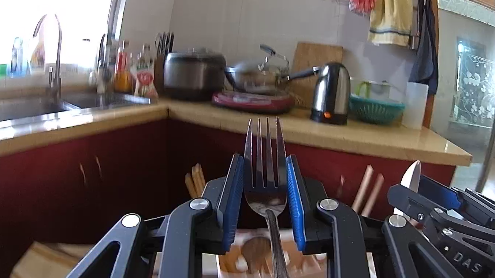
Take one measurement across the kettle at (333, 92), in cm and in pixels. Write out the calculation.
Physical size ≈ 13.4 cm
Edges: (314, 90), (349, 95)
Size in pixels = √((349 - 314)² + (95 - 90)²) = 35 px
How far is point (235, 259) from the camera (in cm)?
23.1
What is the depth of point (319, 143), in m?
0.649
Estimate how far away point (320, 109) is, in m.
0.807
